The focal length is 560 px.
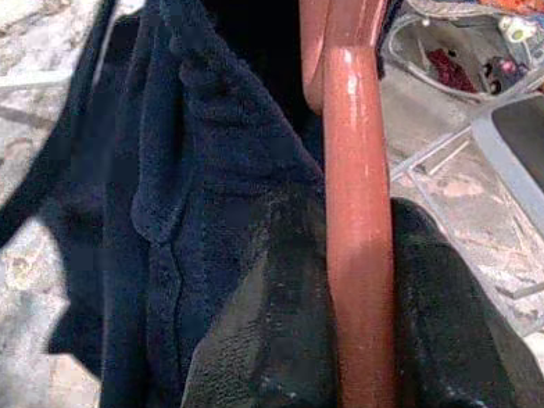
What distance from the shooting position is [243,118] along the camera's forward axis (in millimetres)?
110

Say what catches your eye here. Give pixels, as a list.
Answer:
- pink hanger (361, 150)

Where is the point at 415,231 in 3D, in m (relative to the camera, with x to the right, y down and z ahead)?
(0.020, 0.004, 0.078)

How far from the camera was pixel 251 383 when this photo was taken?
0.187ft

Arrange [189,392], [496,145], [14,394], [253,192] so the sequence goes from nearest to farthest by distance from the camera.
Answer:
1. [189,392]
2. [253,192]
3. [14,394]
4. [496,145]

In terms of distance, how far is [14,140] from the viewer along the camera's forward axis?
0.918 metres

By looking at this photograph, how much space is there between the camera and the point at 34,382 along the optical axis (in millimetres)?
773

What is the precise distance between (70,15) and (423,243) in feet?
3.779

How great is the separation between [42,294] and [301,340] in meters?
0.848

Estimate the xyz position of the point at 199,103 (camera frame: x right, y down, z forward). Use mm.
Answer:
(-15, -20, 114)

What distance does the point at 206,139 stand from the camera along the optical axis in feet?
0.385

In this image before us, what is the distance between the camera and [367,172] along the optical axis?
76 mm

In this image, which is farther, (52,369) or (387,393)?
(52,369)

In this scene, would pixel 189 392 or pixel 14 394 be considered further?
pixel 14 394

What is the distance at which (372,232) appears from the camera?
0.238 feet

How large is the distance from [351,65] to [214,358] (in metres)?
0.048

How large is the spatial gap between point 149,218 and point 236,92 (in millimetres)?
41

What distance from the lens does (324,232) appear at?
0.080m
